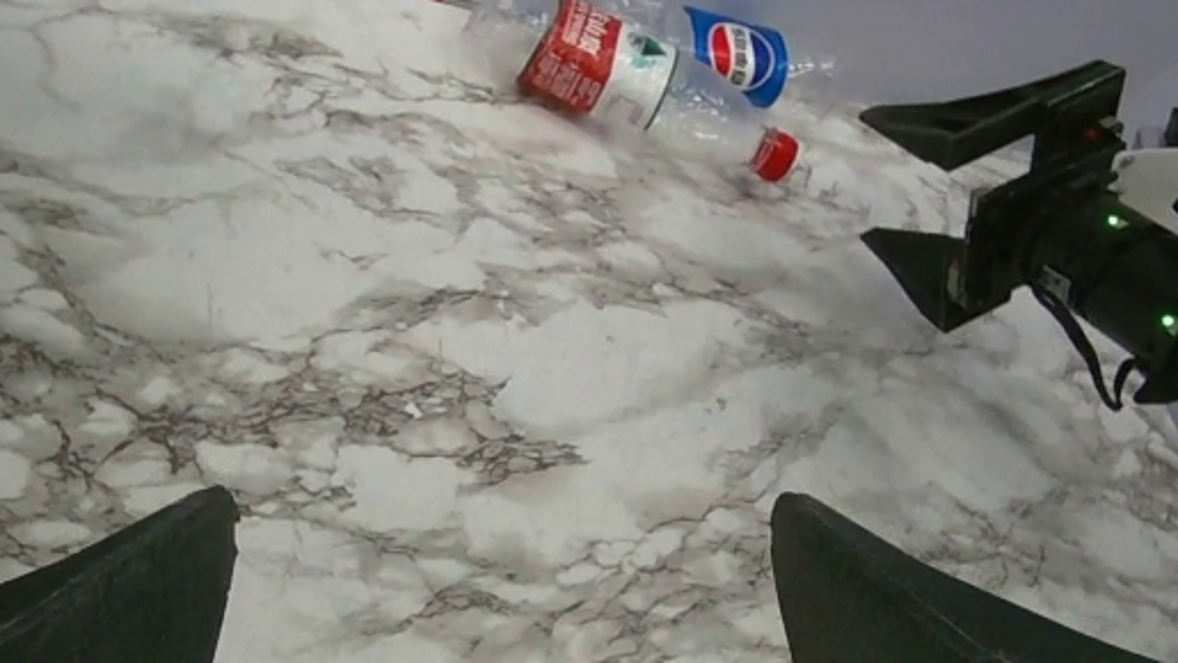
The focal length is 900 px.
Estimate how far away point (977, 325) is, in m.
0.663
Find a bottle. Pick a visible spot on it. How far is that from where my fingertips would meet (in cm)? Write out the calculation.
Where the fingertips would meet: pixel (502, 513), depth: about 14.9 cm
Bottle: pixel (572, 56), depth: about 53.9 cm
Forward = object depth - fingertip depth = 53.9 - 14.9 = 39.0 cm
Right of the fingertips: about 2.5 cm
Down from the fingertips: about -22.6 cm
Straight-line distance = sqrt(forward^2 + right^2 + down^2) = sqrt(39.0^2 + 2.5^2 + (-22.6)^2) = 45.1 cm
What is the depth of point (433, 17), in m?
0.572
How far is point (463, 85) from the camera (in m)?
0.553
